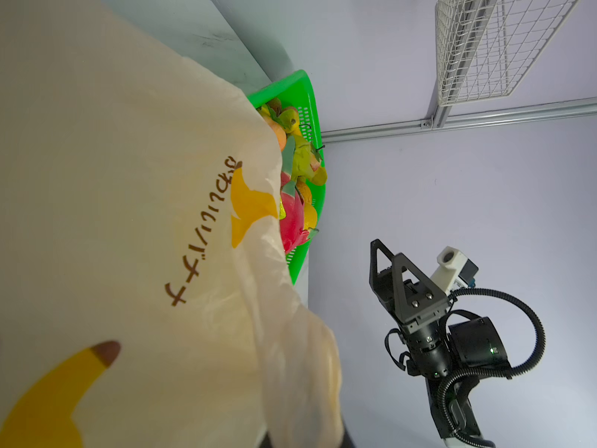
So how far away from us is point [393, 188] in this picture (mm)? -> 789 mm.
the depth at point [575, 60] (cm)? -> 48.7 cm.
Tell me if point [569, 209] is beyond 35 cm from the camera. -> Yes.
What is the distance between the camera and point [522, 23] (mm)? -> 397 mm.
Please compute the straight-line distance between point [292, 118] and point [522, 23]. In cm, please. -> 41.8 cm.
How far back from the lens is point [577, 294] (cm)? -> 61.3 cm.
